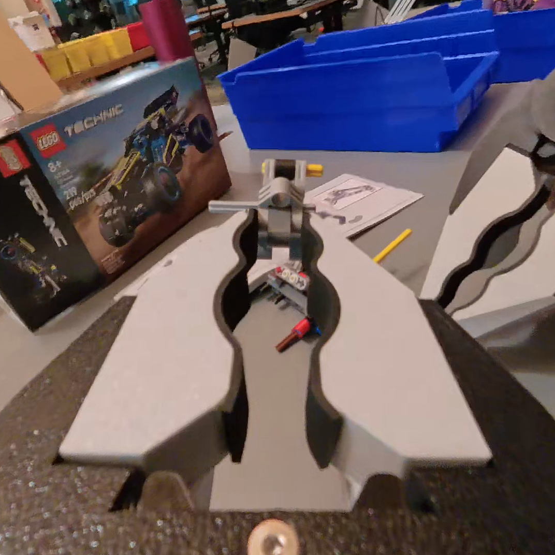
Let me know the depth of the grey Technic assembly at pixel (282, 195).
(1) 26.2 inches
(2) 12.2 inches
(3) 5.7 inches
(4) 56.4 inches
(3) 5.7 inches
How far is the grey Technic assembly at pixel (282, 195) to the Lego box at pixel (70, 190)?
(1) 9.7 inches
(2) 1.7 inches
(3) 3.0 inches
(4) 5.4 inches
(1) 9.7 inches
Does the gap between the lens and the surface at (91, 481) exceed 3 inches?
(1) No
(2) Yes
(1) No
For this image, determine the depth of the Lego box at pixel (70, 190).
(1) 12.7 inches
(2) 47.5 inches
(3) 6.6 inches
(4) 24.6 inches
(1) 12.7 inches
